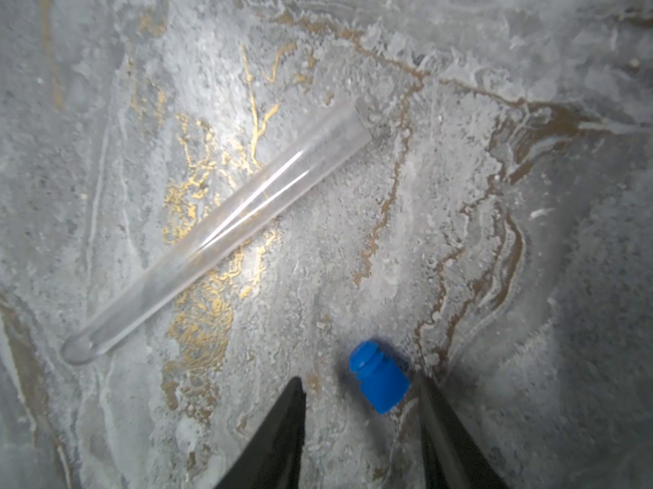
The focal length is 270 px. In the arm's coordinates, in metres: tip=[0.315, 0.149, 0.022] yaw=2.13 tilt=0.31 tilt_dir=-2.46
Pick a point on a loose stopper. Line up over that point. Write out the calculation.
Loose stopper: at (380, 377)
Where the gripper would land: (367, 385)
Offset right in the picture ≈ 0.005 m
Offset up in the picture ≈ 0.002 m
Picture right, in the arm's axes = (cos(yaw), sin(yaw)) = (cos(2.13), sin(2.13)) = (-0.531, 0.848)
Picture up, in the arm's axes = (-sin(yaw), cos(yaw)) = (-0.848, -0.531)
Move = offset right × picture right + offset up × picture up = 0.005 × (-0.531, 0.848) + 0.002 × (-0.848, -0.531) = (-0.004, 0.003) m
New position = tip + move = (0.315, 0.149) + (-0.004, 0.003) = (0.311, 0.152) m
Distance to move = √((-0.004)² + 0.003²) = 0.005 m
Lined up already (within 0.02 m)? 0.005 < 0.02, so yes
